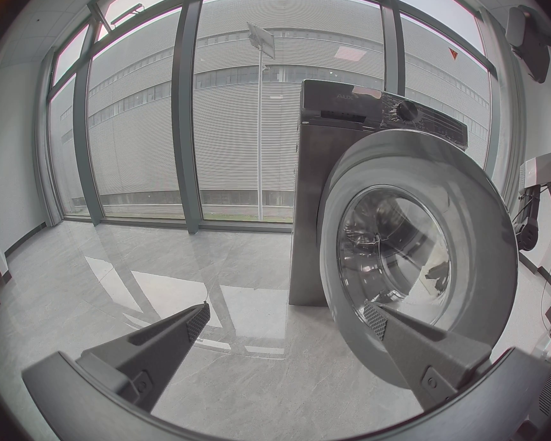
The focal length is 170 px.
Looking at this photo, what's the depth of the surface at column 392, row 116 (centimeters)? ~33.6 cm.
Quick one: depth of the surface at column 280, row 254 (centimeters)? ~107.6 cm.
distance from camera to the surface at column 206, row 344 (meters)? ~0.522 m.
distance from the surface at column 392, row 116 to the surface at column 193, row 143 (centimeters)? ~127.0 cm.
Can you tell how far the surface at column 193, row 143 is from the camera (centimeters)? ~113.1 cm.
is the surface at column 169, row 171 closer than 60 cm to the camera No.
